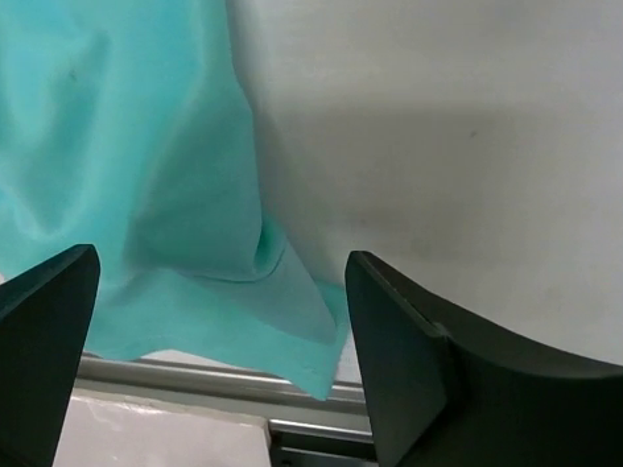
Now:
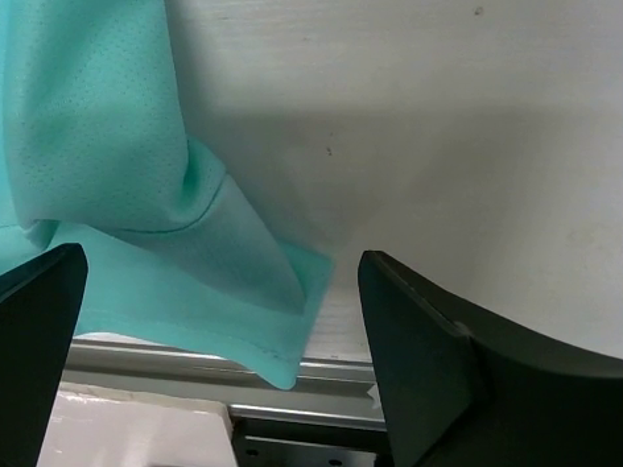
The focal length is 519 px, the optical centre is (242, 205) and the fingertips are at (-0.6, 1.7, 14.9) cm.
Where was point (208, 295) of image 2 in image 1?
[267, 328]
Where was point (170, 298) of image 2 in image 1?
[237, 330]
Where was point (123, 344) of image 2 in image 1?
[184, 365]
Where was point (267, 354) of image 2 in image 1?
[307, 369]
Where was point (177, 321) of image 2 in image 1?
[239, 348]
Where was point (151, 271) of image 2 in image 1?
[225, 309]
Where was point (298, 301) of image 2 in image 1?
[331, 332]
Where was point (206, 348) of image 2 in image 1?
[260, 367]
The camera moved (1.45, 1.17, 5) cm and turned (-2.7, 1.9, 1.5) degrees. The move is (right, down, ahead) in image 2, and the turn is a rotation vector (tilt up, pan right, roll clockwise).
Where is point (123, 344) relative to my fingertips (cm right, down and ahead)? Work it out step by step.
Same point in image 1: (184, 365)
Lens distortion: small
Corrected for the turn = (184, 365) rotated by (2.7, -1.9, -1.5) degrees = (171, 341)
Parallax in x = 171 - 123 = 48 px
Pixels from centre = 171 - 242 = -71 px
Depth = (focal length · move right - pixels from centre · move ahead) / parallax = (519 · 1.45 - (-71) · 5) / 48 = (752.55 - (-355)) / 48 = 1107.55 / 48 = 23.1 cm
Right of the camera = (x - centre x) · depth / focal length = (123 - 242) · 23.1 / 519 = -5.3 cm
Down from the camera = (y - centre y) · depth / focal length = (344 - 205) · 23.1 / 519 = 6.2 cm
Offset = (right, down, depth) - fingertips = (-5.3, 6.2, 23.1) - (-0.6, 1.7, 14.9) = (-4.7, 4.5, 8.2) cm
Would the fingertips close on that exact spot? no
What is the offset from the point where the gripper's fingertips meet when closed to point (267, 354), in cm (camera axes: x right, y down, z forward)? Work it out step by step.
Same point in image 1: (307, 369)
Lens distortion: small
Corrected for the turn = (307, 369) rotated by (2.7, -1.9, -1.5) degrees = (293, 340)
Parallax in x = 293 - 267 = 26 px
Pixels from centre = 293 - 242 = 51 px
Depth = (focal length · move right - pixels from centre · move ahead) / parallax = (519 · 1.45 - 51 · 5) / 26 = (752.55 - 255) / 26 = 497.55 / 26 = 19.1 cm
Right of the camera = (x - centre x) · depth / focal length = (267 - 242) · 19.1 / 519 = 0.9 cm
Down from the camera = (y - centre y) · depth / focal length = (354 - 205) · 19.1 / 519 = 5.5 cm
Offset = (right, down, depth) - fingertips = (0.9, 5.5, 19.1) - (-0.6, 1.7, 14.9) = (1.5, 3.8, 4.2) cm
Would the fingertips close on that exact spot? no
